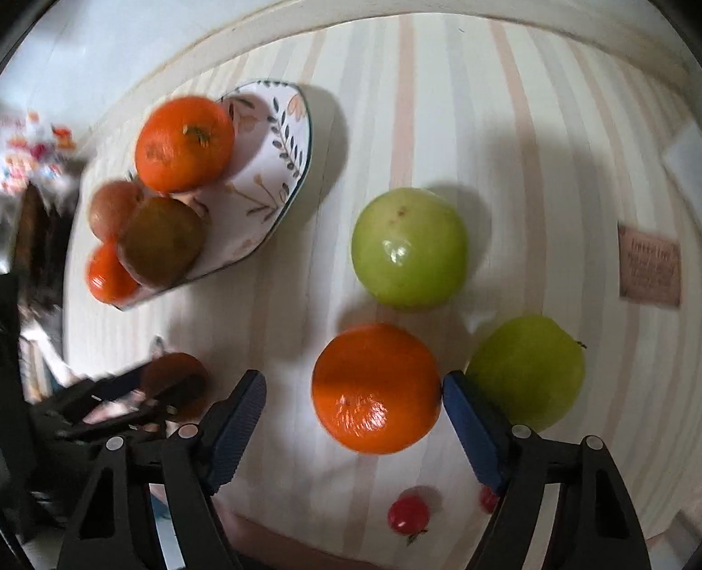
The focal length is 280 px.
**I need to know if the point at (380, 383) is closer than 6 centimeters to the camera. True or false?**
false

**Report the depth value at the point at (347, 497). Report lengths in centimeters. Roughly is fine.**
approximately 15 centimeters

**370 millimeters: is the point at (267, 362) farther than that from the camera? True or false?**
false

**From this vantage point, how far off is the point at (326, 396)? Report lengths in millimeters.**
approximately 119 millimeters

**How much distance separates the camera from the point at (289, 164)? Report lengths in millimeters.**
approximately 169 millimeters

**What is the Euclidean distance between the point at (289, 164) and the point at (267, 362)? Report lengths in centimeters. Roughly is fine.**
approximately 13 centimeters

